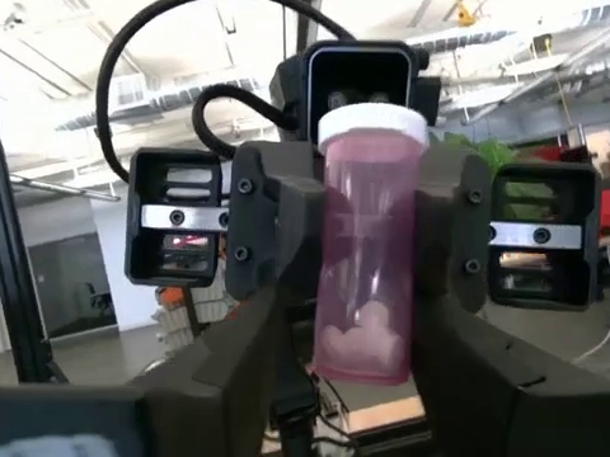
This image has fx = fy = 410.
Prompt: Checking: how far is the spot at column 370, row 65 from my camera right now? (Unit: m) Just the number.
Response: 0.18

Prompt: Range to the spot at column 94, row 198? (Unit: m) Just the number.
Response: 5.20

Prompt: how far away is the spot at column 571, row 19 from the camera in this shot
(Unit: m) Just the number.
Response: 4.14

